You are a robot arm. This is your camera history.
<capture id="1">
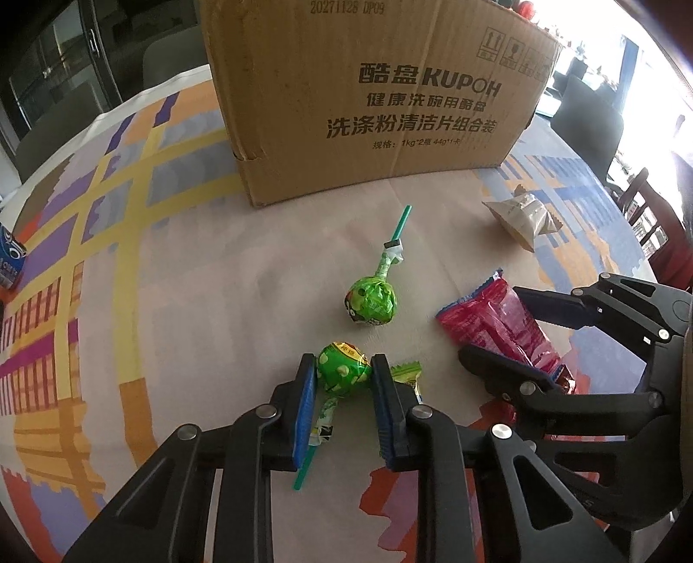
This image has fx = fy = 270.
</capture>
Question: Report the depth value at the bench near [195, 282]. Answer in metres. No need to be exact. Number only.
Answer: 0.14

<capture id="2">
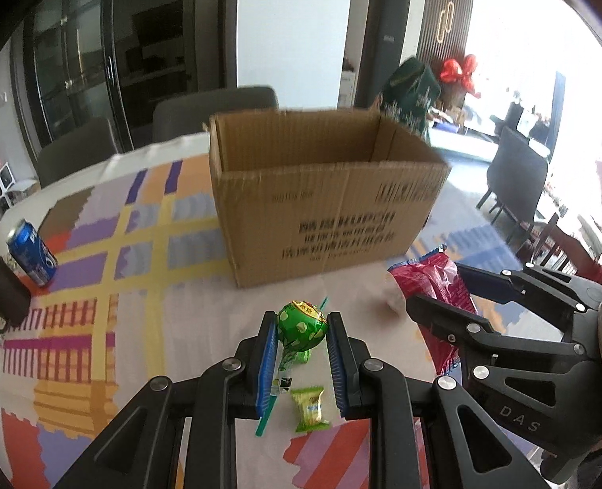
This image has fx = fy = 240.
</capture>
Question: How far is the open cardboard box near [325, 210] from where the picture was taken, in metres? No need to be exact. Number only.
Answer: 0.21

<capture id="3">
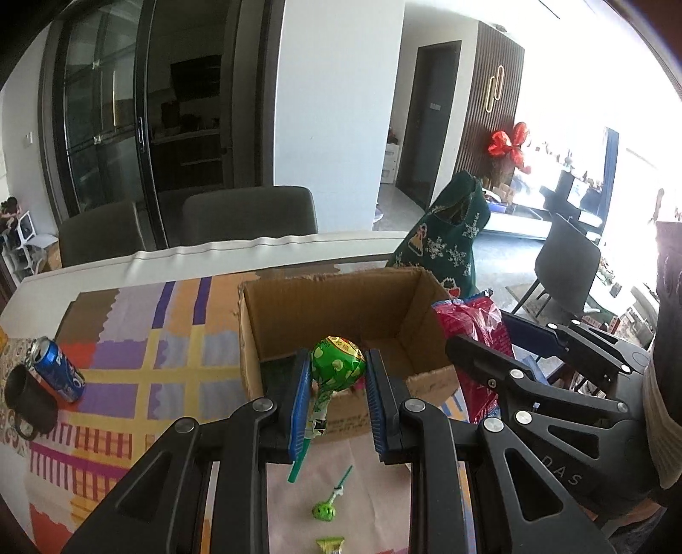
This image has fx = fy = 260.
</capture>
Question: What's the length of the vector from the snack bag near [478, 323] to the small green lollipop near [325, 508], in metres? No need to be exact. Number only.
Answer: 0.24

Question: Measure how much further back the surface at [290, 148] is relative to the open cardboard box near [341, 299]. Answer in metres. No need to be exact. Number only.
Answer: 0.84

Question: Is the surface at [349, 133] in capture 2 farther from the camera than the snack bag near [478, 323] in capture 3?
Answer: Yes.

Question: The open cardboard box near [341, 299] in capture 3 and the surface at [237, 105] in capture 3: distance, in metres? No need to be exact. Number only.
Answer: 1.38

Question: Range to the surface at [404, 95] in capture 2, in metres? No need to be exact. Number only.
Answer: 0.34

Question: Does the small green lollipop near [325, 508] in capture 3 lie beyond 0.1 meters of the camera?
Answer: Yes.

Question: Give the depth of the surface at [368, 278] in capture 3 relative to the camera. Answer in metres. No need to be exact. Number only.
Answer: 0.31

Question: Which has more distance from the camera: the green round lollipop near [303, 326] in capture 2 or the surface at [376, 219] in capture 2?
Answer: surface at [376, 219] in capture 2

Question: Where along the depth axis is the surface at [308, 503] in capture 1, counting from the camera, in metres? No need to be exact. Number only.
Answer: 0.10

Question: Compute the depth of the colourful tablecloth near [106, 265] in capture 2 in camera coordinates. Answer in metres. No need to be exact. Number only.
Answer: 0.27

